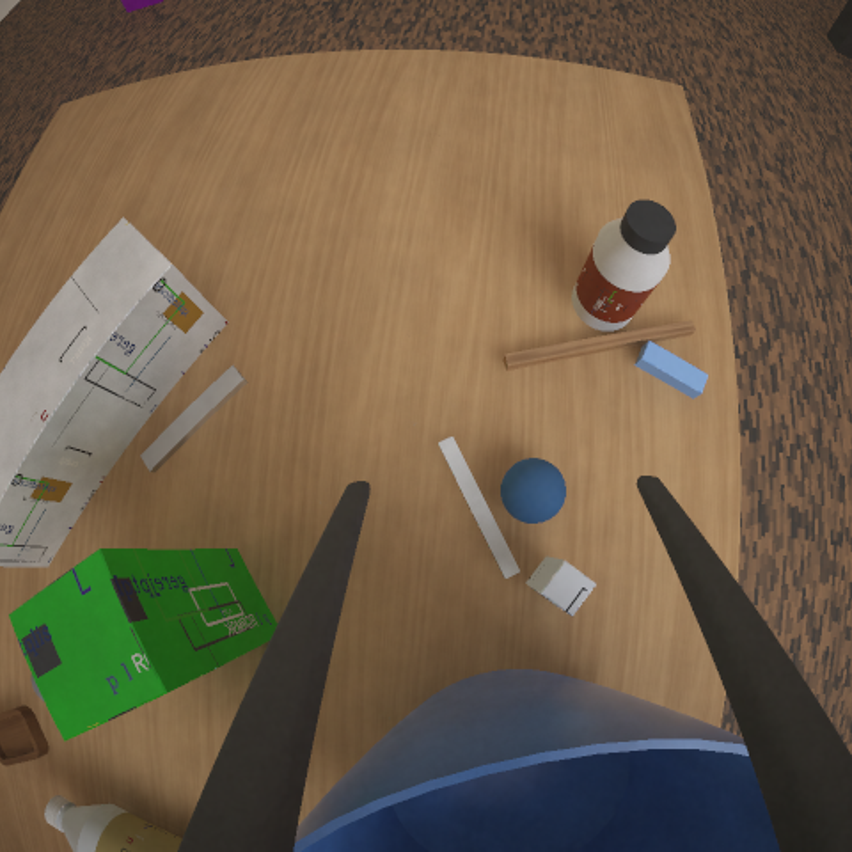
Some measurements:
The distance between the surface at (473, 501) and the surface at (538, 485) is 5.1 cm.
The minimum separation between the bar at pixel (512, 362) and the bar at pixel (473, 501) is 5.8 cm.
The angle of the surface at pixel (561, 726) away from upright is 4 deg.
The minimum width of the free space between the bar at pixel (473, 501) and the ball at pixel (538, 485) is 1.2 cm.
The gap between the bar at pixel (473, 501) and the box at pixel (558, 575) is 0.8 cm.
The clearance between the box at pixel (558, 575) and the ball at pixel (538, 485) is 2.2 cm.
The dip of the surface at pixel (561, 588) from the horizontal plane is 0 deg.
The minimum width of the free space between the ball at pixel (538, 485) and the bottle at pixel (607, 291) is 10.7 cm.
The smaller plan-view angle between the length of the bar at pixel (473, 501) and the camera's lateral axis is 65 deg.
